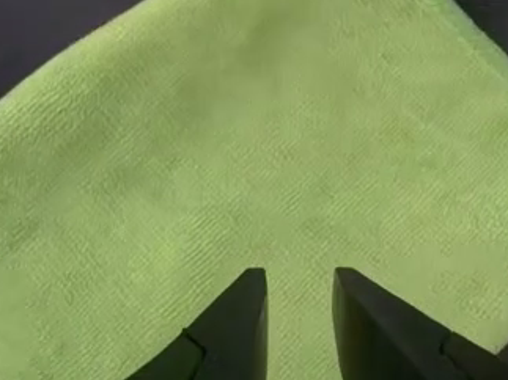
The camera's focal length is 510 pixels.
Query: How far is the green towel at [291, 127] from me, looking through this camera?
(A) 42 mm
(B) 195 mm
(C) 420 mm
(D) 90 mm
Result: B
